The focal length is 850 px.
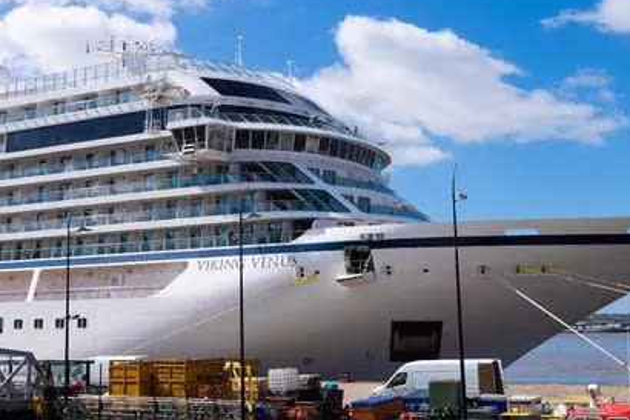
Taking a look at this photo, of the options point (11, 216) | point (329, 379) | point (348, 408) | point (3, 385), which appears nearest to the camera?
point (348, 408)

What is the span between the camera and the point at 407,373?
85.3ft

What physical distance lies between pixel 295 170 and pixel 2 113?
18.1m

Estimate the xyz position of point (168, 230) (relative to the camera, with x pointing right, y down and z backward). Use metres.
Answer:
(-6.00, 0.82, -34.58)

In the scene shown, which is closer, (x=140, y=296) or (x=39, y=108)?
(x=140, y=296)

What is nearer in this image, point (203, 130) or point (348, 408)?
point (348, 408)

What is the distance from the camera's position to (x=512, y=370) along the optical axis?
2678 inches

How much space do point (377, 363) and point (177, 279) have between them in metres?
8.32

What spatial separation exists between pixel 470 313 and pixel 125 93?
1947cm

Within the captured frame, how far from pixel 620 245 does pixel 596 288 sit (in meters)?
1.80

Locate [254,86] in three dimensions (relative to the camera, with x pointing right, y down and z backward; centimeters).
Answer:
(-278, -559, -3880)

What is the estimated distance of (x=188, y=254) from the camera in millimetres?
33294

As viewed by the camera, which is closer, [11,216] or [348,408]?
[348,408]

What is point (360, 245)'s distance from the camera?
98.9 ft

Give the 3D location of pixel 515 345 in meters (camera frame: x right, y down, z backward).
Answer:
(7.43, 5.03, -32.00)

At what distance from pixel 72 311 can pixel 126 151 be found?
295 inches

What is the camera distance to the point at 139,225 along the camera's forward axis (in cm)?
3496

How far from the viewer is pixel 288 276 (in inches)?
1211

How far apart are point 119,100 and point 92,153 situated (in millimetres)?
2803

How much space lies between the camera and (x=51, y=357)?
1424 inches

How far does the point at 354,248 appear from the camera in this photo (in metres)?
30.2

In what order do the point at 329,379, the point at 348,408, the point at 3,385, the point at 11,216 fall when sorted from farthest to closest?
1. the point at 11,216
2. the point at 329,379
3. the point at 3,385
4. the point at 348,408

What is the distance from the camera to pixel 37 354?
120ft
